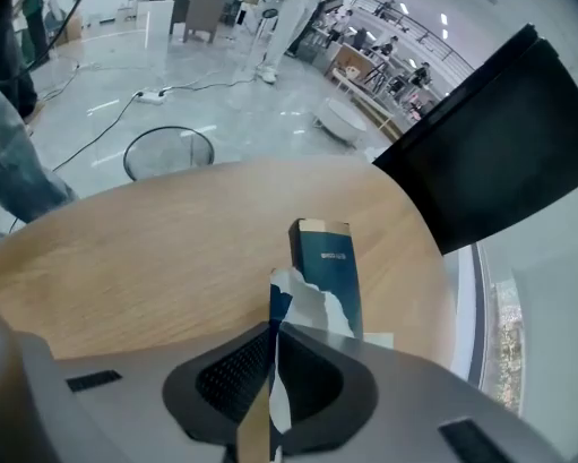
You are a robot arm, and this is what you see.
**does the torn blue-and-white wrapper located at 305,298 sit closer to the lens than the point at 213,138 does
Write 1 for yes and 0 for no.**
1

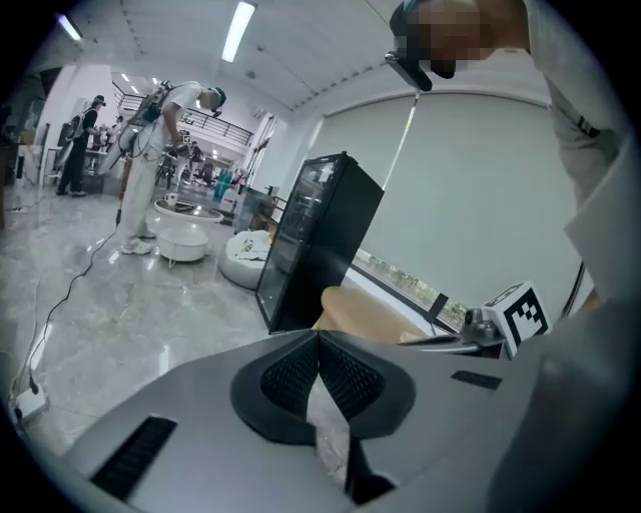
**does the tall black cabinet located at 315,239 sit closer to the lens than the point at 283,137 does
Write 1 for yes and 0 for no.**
1

